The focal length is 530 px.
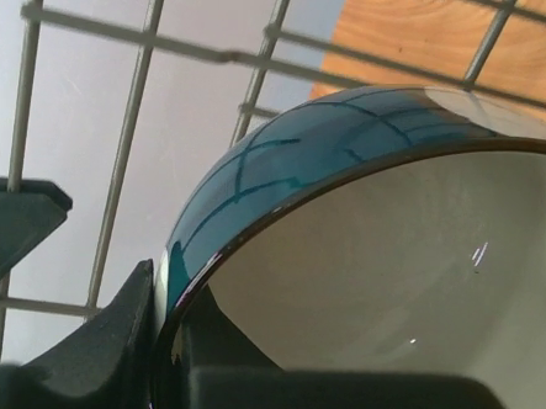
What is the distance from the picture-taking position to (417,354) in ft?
0.544

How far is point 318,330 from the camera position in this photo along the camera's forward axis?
6.45 inches

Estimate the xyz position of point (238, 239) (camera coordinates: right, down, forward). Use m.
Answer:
(-0.006, 0.006, 0.093)

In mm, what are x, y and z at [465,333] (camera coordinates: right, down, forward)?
(54, 37, 162)

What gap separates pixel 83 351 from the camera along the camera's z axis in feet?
0.265

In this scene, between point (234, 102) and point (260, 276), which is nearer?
point (260, 276)

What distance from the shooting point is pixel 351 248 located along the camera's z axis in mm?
155

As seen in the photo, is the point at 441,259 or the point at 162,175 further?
the point at 162,175

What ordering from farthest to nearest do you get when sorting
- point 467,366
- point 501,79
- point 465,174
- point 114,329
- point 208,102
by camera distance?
1. point 208,102
2. point 501,79
3. point 467,366
4. point 465,174
5. point 114,329

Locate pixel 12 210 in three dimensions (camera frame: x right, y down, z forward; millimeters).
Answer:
(-95, 2, 182)

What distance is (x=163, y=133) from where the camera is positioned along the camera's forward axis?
61.6cm

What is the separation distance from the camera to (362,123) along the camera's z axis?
0.101 metres

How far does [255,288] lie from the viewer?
0.491ft

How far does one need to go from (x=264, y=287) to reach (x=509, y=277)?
0.066 meters

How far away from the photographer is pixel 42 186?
189 millimetres

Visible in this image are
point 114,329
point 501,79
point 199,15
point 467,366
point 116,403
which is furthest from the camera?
point 199,15

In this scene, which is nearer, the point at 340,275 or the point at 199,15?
the point at 340,275

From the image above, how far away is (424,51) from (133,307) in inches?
13.40

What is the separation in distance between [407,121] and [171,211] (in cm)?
58.6

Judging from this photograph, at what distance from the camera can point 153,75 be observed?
0.581 metres

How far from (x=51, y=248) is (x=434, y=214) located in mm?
596

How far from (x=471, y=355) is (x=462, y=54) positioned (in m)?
0.244
